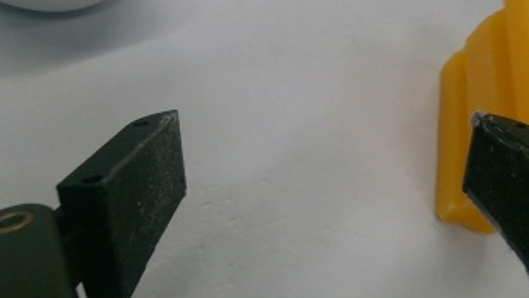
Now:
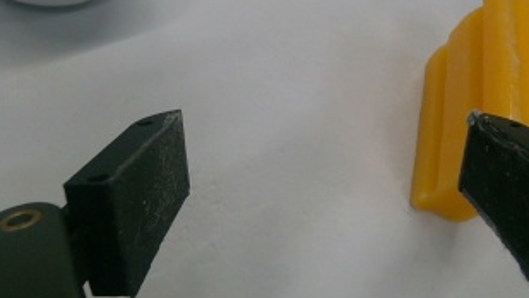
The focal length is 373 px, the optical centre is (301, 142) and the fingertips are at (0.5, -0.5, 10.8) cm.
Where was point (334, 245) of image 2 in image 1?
[357, 259]
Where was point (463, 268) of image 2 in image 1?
[494, 283]
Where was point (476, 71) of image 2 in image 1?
[503, 74]
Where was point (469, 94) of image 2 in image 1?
[497, 98]
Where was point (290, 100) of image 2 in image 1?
[303, 108]
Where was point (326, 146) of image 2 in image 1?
[343, 155]
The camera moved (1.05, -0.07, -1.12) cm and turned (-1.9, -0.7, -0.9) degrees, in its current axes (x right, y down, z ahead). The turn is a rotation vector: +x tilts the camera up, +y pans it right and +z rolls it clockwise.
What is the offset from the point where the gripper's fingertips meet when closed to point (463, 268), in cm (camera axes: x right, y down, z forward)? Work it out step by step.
Same point in image 1: (494, 283)
Lens distortion: small
With the camera's turn undone = (494, 283) rotated by (1.9, 0.7, 0.9) degrees = (495, 273)
Disparity in x = 495 − 463 = 32 px
Pixels from centre = 495 − 301 = 194 px
Depth = (focal length × move right − pixels from centre × move ahead) ÷ disparity = (373 × 1.05 − 194 × (-1.12)) ÷ 32 = (391.65 − (-217.28)) ÷ 32 = 608.93 ÷ 32 = 19.0 cm
Right of the camera = (x − centre x) × depth ÷ focal length = (463 − 301) × 19.0 ÷ 373 = 8.3 cm
Down from the camera = (y − centre y) × depth ÷ focal length = (268 − 142) × 19.0 ÷ 373 = 6.4 cm
Offset = (right, down, depth) − fingertips = (8.3, 6.4, 19.0) − (0.5, -0.5, 10.8) = (7.8, 6.9, 8.2) cm
Would closing now pinch that exact spot? no
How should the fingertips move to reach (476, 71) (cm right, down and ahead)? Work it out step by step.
Same point in image 1: (503, 74)
Lens distortion: small
With the camera's turn undone = (503, 74) rotated by (1.9, 0.7, 0.9) degrees = (511, 64)
Disparity in x = 511 − 476 = 35 px
Pixels from centre = 511 − 301 = 210 px
Depth = (focal length × move right − pixels from centre × move ahead) ÷ disparity = (373 × 1.05 − 210 × (-1.12)) ÷ 35 = (391.65 − (-235.2)) ÷ 35 = 626.85 ÷ 35 = 17.9 cm
Right of the camera = (x − centre x) × depth ÷ focal length = (476 − 301) × 17.9 ÷ 373 = 8.4 cm
Down from the camera = (y − centre y) × depth ÷ focal length = (71 − 142) × 17.9 ÷ 373 = -3.4 cm
Offset = (right, down, depth) − fingertips = (8.4, -3.4, 17.9) − (0.5, -0.5, 10.8) = (7.9, -2.9, 7.1) cm
Would closing now pinch that exact spot? no
